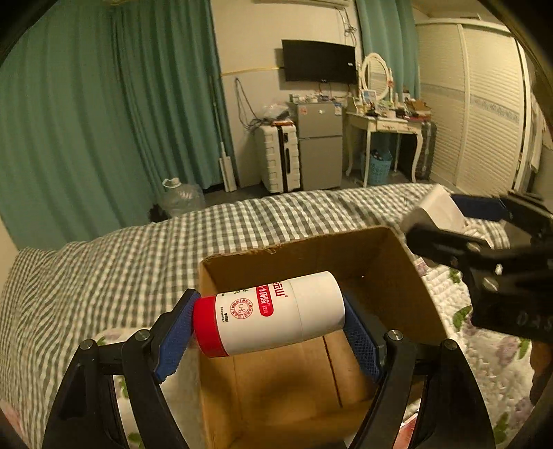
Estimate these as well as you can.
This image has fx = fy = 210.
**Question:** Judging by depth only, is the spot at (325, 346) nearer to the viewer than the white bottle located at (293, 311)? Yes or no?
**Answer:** no

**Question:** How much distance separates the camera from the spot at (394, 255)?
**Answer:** around 21 centimetres

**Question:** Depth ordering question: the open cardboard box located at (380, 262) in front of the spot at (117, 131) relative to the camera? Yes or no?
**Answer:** yes

